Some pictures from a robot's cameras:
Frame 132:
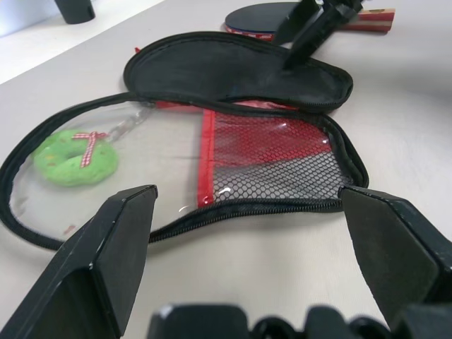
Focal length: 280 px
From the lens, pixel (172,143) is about 9.6 in away.
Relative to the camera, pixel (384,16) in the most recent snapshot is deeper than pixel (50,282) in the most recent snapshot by 12.0 in.
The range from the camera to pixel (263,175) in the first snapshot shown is 8.0 in.
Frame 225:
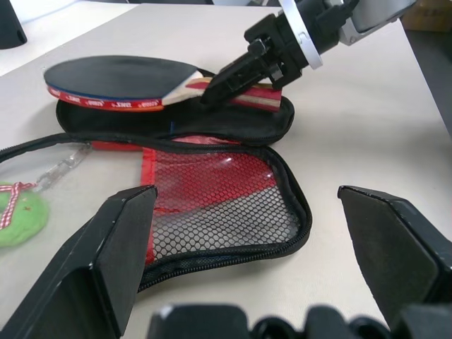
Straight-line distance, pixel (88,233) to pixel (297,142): 8.8 in.
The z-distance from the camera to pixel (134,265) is 3.1 in.
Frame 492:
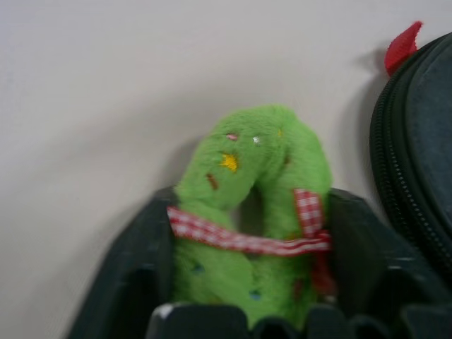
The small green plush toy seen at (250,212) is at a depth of 4.3 in.
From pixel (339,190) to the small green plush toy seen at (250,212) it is 1.3 in.
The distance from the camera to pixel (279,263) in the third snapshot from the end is 6.3 in.
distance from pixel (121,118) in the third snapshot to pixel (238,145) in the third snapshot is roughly 2.2 in
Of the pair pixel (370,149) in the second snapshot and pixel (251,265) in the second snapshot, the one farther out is pixel (370,149) in the second snapshot.
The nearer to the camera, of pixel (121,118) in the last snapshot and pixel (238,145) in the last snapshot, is pixel (238,145) in the last snapshot.
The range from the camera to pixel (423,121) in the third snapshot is 4.6 in.
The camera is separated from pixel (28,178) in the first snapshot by 8.6 in.
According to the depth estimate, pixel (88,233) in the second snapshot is 2.6 in from the camera.
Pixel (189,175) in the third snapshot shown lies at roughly 3.6 in from the camera.
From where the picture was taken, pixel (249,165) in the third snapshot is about 3.6 in away.
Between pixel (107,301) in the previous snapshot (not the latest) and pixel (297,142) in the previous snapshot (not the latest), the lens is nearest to pixel (107,301) in the previous snapshot (not the latest).
